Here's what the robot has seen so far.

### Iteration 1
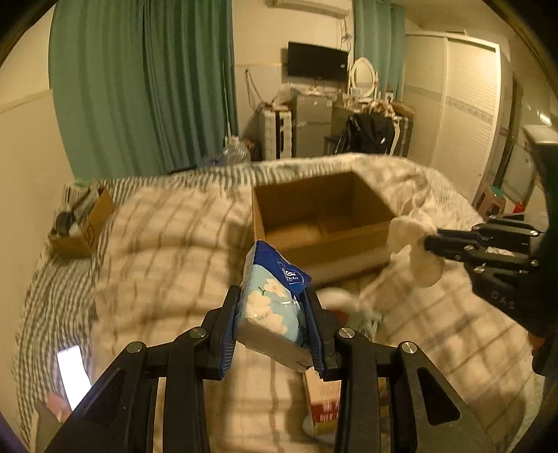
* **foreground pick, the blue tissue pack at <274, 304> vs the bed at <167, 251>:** blue tissue pack

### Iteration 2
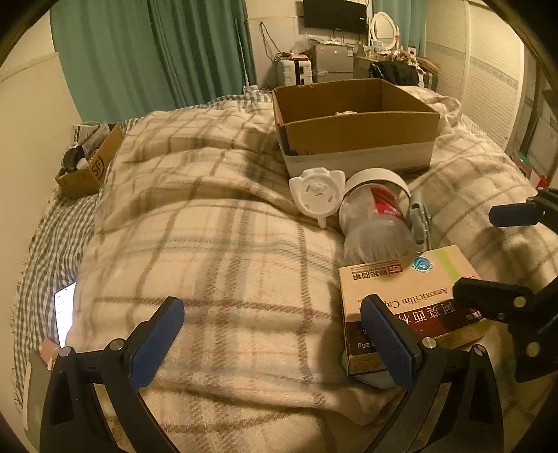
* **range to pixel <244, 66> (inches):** 67.5
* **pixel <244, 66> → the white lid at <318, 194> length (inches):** 93.5
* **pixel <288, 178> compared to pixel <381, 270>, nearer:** pixel <381, 270>

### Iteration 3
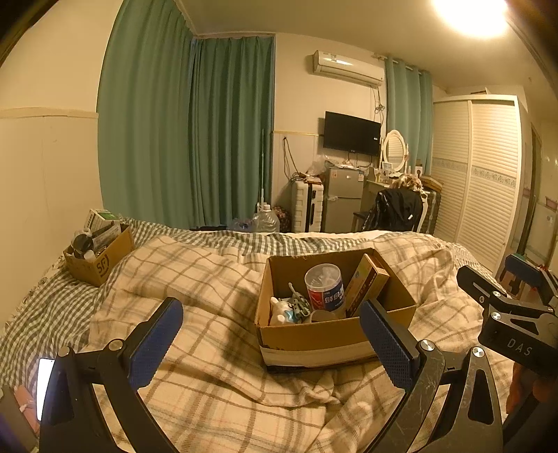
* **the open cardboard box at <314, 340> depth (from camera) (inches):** 9.4
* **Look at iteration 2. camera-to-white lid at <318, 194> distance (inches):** 7.2
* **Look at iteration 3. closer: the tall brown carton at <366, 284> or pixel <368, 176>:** tall brown carton at <366, 284>
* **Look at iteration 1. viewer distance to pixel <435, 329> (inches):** 7.1
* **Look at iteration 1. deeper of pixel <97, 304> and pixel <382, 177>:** pixel <382, 177>
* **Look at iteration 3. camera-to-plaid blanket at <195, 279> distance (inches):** 15.0
